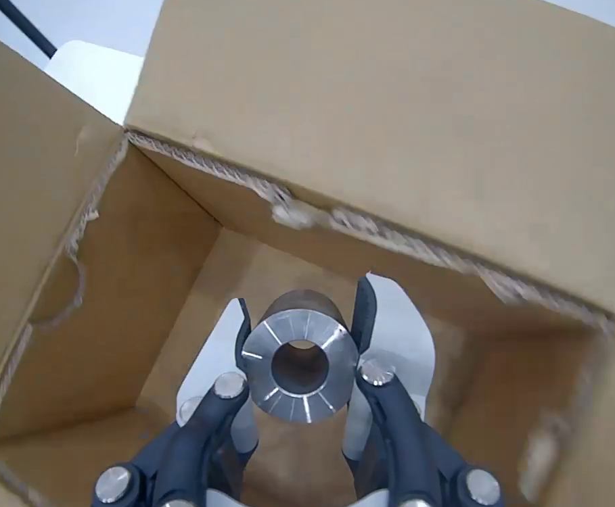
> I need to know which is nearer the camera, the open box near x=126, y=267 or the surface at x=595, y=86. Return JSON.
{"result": "surface at x=595, y=86"}
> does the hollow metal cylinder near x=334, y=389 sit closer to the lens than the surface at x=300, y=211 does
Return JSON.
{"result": true}
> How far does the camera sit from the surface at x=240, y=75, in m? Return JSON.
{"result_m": 0.193}
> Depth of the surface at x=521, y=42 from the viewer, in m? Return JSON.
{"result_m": 0.155}
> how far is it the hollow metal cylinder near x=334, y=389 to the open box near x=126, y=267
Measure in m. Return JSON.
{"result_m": 0.227}
